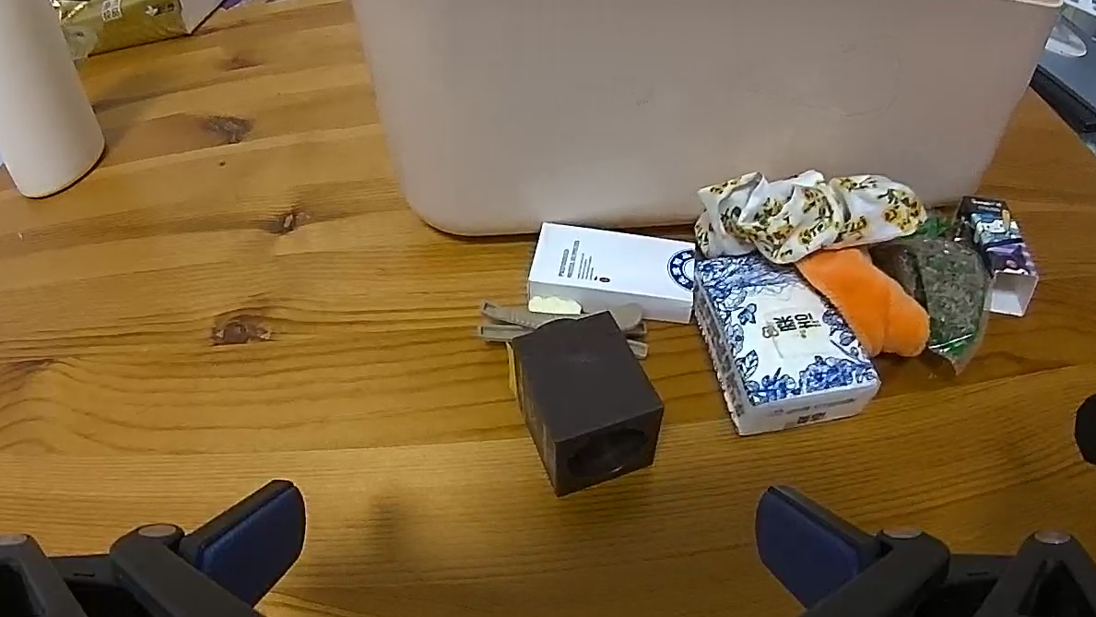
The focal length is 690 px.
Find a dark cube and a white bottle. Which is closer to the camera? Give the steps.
Dark cube: pixel (588, 401), depth ≈ 18.8 cm
White bottle: pixel (21, 69), depth ≈ 26.9 cm
Compare the depths: 18.8 < 26.9
Closer: dark cube
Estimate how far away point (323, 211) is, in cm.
29.7
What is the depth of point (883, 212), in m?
0.200
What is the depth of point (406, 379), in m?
0.234
